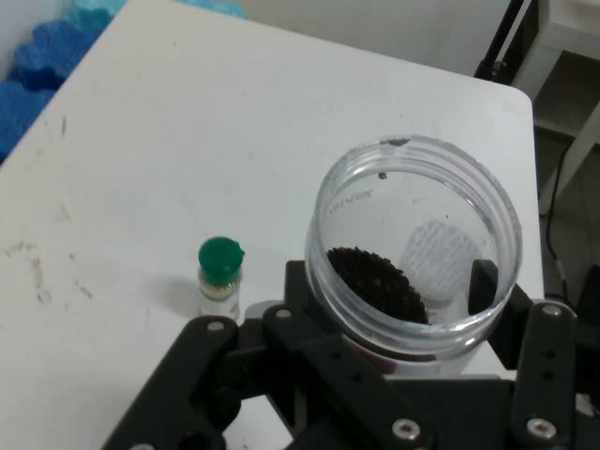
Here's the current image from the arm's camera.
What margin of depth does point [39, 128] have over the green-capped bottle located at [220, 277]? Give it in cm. 19.5 cm
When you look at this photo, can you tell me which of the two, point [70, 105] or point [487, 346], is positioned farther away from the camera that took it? Point [70, 105]
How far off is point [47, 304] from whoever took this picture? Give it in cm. 52.6 cm
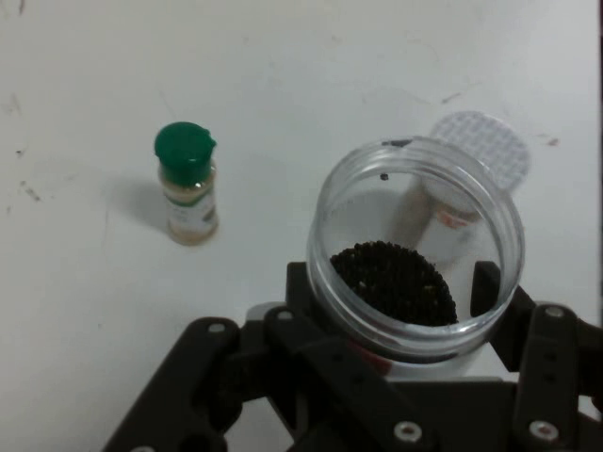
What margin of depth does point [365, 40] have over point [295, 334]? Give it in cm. 42.8 cm
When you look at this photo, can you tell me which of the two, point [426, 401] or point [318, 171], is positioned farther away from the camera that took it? Point [318, 171]
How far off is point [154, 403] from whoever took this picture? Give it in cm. 11.1 cm
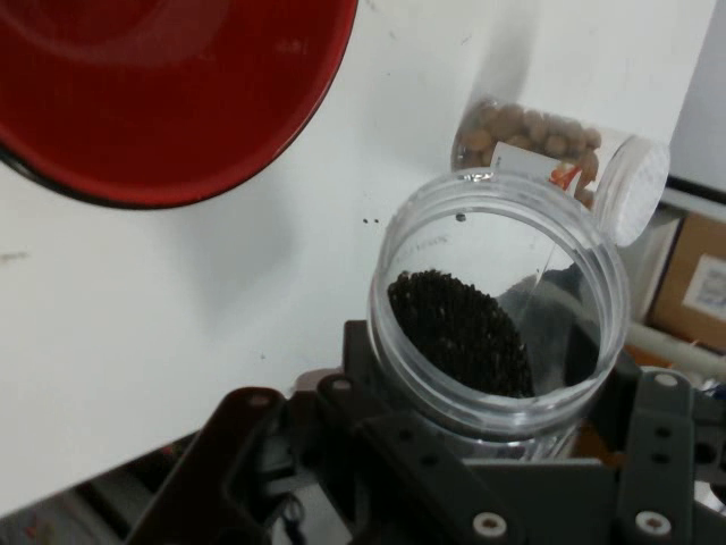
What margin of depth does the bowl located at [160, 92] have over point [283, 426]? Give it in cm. 11.2 cm
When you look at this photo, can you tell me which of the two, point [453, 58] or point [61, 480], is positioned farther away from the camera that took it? Point [453, 58]
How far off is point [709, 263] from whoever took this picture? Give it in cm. 123.2 cm
